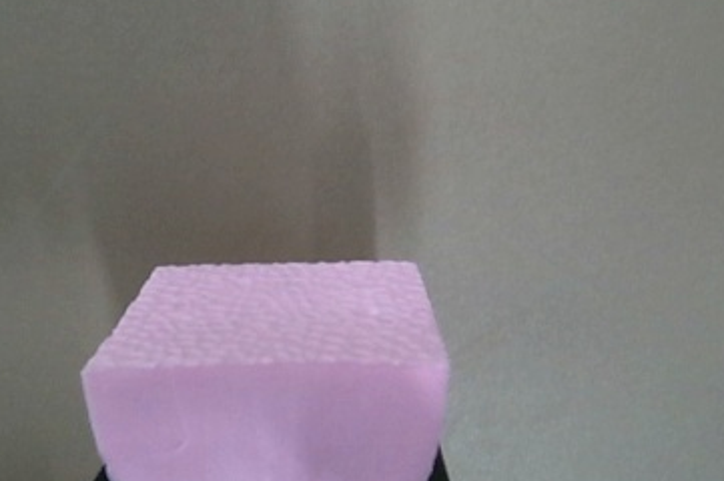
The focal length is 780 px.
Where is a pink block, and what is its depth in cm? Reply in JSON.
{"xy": [265, 397], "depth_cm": 12.1}
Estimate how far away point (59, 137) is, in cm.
20.5
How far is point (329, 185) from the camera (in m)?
0.21
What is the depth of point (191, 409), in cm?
12.1
